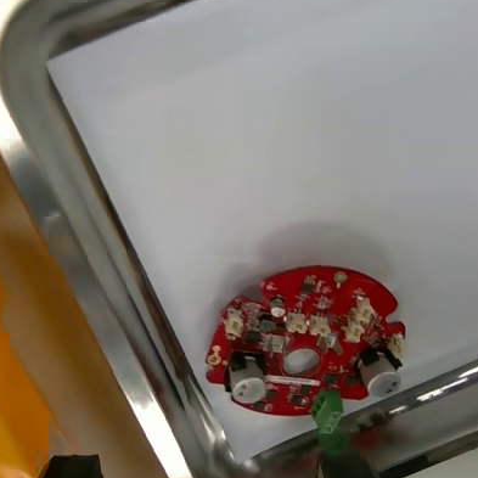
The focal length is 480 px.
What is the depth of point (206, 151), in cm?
19.5
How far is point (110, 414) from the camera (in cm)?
22.9
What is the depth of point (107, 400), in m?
0.23
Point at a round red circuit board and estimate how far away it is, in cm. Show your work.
Location: (303, 332)
Edges: (209, 367), (387, 317)
Span in the image = √((387 − 209)² + (367 − 317)²) = 185 px
Real span ≈ 8.5 cm
Depth = focal length × real span ÷ span in the image = 480 × 8.5 ÷ 185 = 22.1 cm
